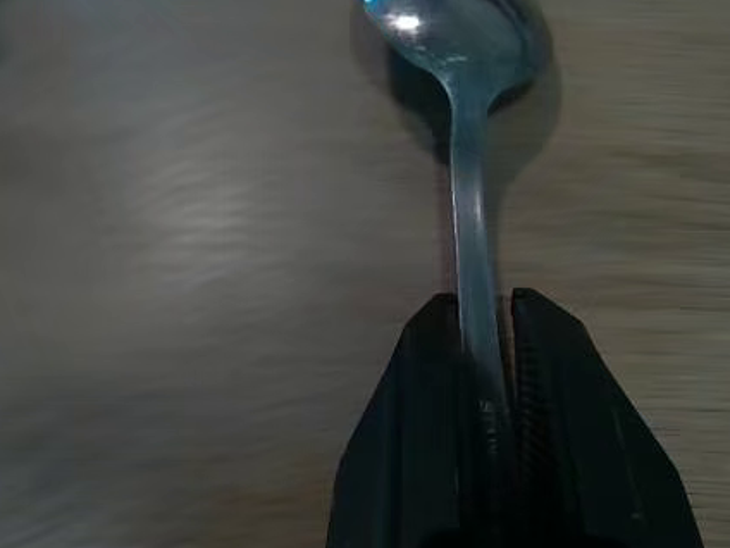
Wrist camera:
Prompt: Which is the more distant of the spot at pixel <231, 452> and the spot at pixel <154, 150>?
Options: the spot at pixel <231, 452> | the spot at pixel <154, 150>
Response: the spot at pixel <154, 150>

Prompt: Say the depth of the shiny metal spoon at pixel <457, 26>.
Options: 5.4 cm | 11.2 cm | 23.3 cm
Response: 11.2 cm

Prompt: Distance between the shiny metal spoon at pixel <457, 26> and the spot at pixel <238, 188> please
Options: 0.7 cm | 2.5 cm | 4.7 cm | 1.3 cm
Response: 4.7 cm

